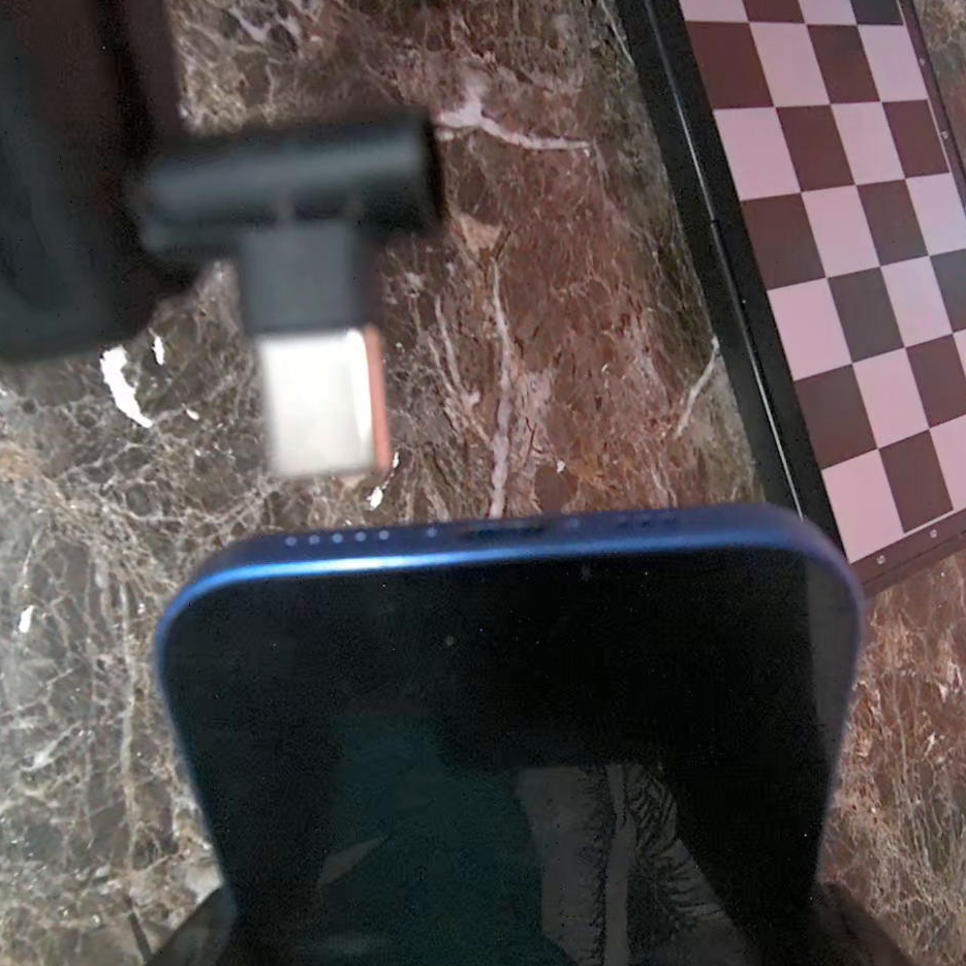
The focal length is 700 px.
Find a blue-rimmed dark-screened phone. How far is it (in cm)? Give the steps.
Pixel: (509, 730)
Edge pixels: (205, 816), (822, 816)
Size in pixels = 822 - 205 = 617 px
Physical size ≈ 6.7 cm
Depth = focal length × physical size / size in pixels = 700 × 6.7 / 617 = 7.6 cm
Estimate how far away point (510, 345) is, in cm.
23.6
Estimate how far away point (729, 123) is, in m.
0.250
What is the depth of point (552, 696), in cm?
6.9
